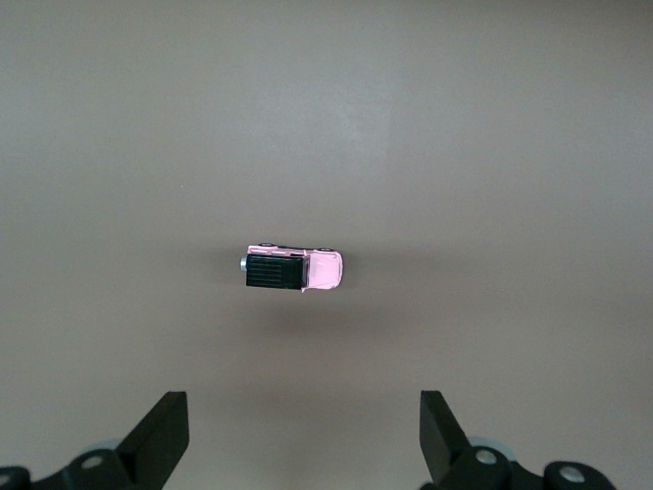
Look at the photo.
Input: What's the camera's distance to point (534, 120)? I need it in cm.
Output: Close to 51.2 cm.
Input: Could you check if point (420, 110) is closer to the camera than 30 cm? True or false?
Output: False.
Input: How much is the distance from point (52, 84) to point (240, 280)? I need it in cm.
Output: It's about 35.2 cm.
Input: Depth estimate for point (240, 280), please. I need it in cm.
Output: I'd estimate 55.3 cm.
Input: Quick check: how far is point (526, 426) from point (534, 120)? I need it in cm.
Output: About 43.8 cm.
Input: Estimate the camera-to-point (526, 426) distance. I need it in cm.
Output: 58.5 cm from the camera.
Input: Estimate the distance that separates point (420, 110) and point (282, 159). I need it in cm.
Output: Somewhere around 19.2 cm.
